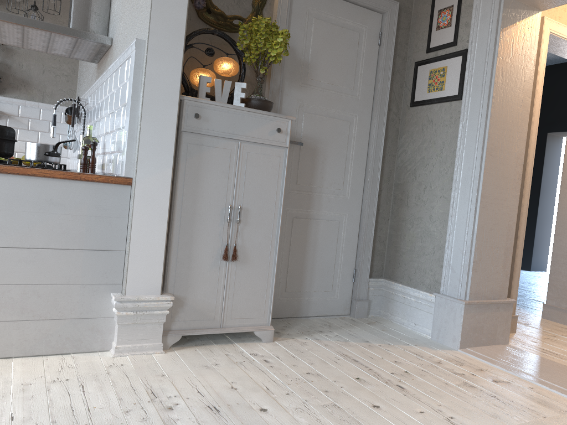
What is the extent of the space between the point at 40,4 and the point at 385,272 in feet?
14.4

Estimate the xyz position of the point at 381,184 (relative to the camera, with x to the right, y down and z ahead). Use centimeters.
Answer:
(57, -21, 366)

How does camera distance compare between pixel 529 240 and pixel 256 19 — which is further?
pixel 529 240

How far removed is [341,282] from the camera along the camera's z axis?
3532 mm

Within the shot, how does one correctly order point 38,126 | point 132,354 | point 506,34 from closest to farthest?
point 132,354 < point 506,34 < point 38,126

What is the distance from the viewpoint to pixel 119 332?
7.68ft

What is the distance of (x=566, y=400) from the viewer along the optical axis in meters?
2.38

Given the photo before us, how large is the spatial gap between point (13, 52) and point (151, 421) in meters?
4.63

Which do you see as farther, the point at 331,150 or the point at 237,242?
the point at 331,150

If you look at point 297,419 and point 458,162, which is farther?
point 458,162

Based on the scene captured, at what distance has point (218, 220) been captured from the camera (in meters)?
2.61

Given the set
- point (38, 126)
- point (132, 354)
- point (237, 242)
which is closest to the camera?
point (132, 354)

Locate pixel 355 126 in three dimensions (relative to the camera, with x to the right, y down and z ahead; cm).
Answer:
(36, -61, 348)

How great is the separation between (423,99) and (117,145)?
2.10 meters

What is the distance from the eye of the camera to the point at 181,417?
1.80 meters

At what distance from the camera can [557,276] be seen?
4.18 meters

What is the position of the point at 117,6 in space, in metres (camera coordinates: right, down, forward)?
(-1.22, -1.34, 3.20)

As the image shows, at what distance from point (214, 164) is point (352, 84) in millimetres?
1349

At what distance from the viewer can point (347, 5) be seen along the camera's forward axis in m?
3.36

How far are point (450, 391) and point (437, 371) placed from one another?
27cm

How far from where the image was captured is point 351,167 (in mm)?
3491

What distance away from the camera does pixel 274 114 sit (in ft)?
8.87

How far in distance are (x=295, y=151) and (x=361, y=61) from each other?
0.83 metres
